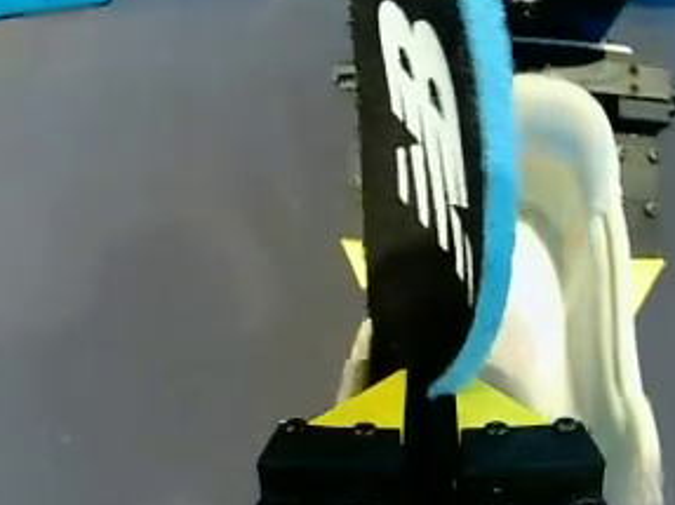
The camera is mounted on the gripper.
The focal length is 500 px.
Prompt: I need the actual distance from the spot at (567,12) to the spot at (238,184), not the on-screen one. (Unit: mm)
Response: about 181 mm

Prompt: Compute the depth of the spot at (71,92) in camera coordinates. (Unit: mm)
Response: about 304 mm

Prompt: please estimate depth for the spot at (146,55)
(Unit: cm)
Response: about 30.2 cm

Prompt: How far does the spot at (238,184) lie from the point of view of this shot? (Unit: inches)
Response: about 10.1 in

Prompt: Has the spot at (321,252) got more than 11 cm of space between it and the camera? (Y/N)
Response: Y

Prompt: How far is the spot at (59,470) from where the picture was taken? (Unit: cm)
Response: about 22.2 cm

